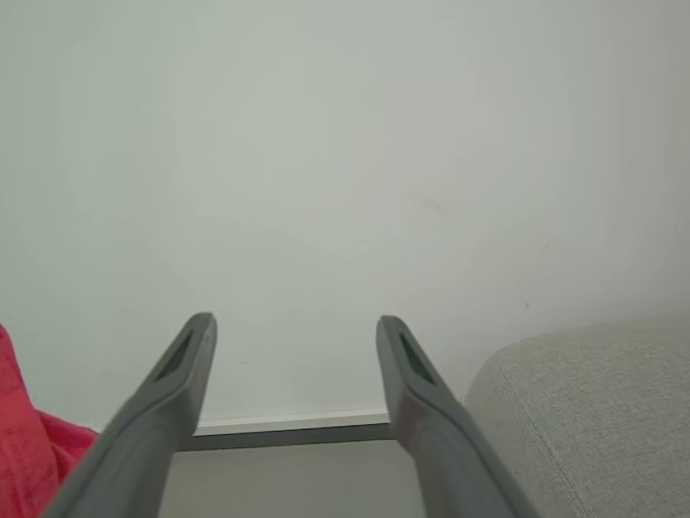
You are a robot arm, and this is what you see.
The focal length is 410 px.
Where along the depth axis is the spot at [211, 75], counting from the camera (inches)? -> 22.4 in
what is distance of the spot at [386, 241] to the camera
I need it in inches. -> 25.3 in
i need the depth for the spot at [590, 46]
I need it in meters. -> 0.559 m
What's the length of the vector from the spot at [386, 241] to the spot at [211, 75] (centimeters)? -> 34.3 cm
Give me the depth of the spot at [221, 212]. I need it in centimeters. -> 62.8 cm
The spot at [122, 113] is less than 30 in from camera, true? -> Yes
